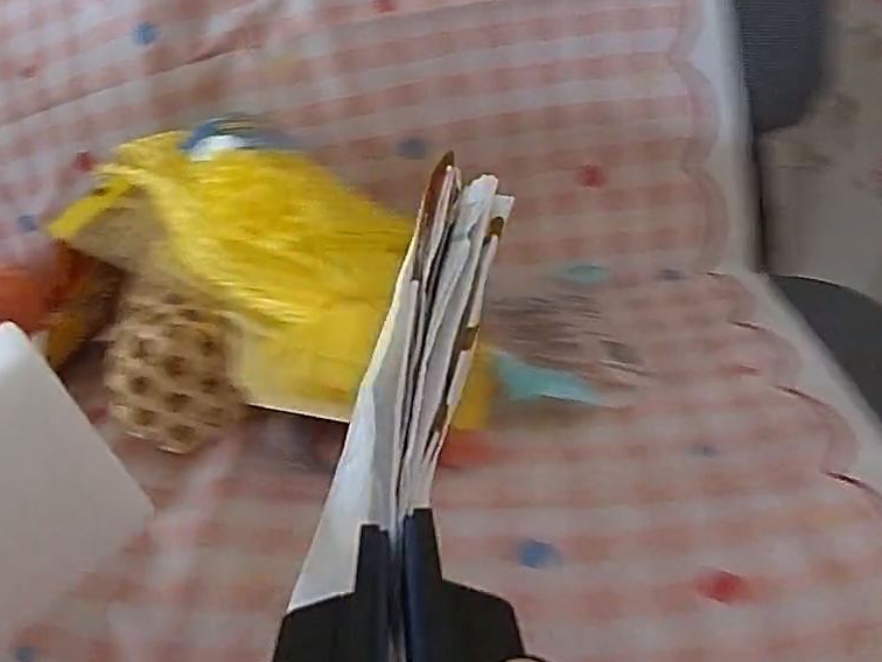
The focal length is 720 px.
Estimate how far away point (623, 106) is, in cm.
42.0
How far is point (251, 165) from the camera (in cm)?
27.0
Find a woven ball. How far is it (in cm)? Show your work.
Pixel: (175, 397)
Edges: (155, 443), (197, 301)
Span in pixels = sqrt((197 - 155)^2 + (443 - 301)^2) = 148 px
True span: about 6.9 cm
Distance = focal length * true span / span in pixels = 720 * 6.9 / 148 = 33.6 cm
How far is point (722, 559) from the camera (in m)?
0.243
